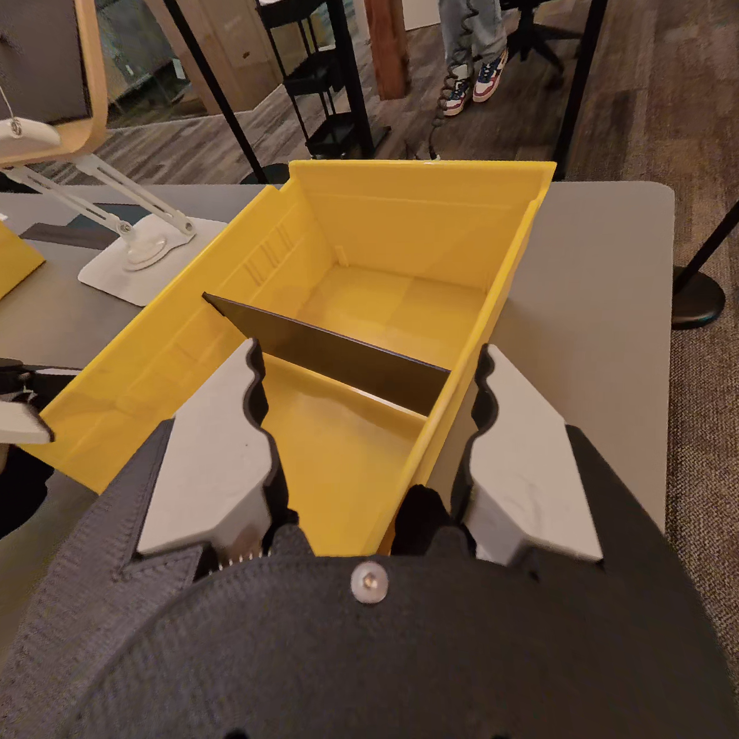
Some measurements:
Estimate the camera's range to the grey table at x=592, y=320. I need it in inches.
9.3 in.
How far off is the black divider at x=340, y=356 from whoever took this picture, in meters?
0.201 m.
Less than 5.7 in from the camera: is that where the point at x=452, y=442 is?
No.
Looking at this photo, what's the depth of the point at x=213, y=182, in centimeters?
224.7 cm.
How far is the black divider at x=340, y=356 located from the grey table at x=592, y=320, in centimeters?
19.4 cm.
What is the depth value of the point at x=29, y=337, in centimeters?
43.0 cm.
